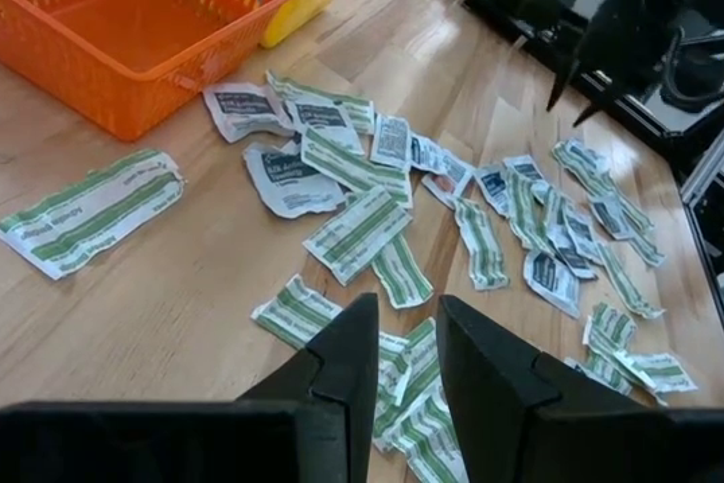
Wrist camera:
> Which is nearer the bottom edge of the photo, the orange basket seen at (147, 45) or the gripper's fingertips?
The gripper's fingertips
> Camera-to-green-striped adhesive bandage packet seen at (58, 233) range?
Roughly 19 cm
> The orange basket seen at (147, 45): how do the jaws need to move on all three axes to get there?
Left 15 cm / up 8 cm / forward 21 cm
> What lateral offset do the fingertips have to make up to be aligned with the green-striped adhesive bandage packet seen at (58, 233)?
Left 15 cm
